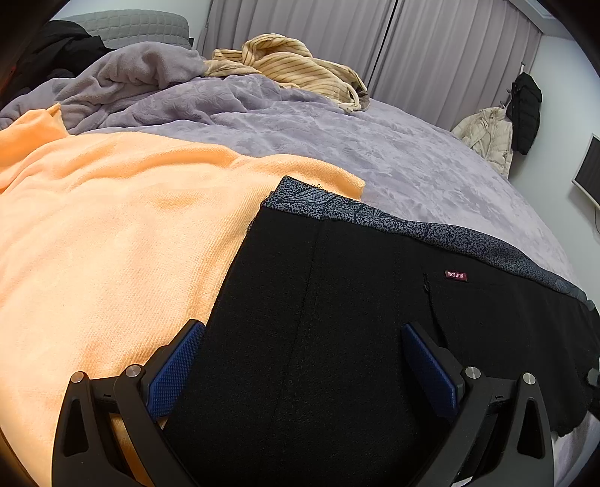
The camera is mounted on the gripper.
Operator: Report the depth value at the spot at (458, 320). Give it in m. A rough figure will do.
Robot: 0.11 m
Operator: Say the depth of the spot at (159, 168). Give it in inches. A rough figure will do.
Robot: 7 in
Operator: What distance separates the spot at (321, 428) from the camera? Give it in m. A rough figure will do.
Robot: 0.07 m
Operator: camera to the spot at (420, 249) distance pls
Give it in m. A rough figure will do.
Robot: 0.14 m
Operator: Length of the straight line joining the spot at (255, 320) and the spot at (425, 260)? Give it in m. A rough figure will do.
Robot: 0.11 m
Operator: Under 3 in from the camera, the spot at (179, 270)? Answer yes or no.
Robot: no
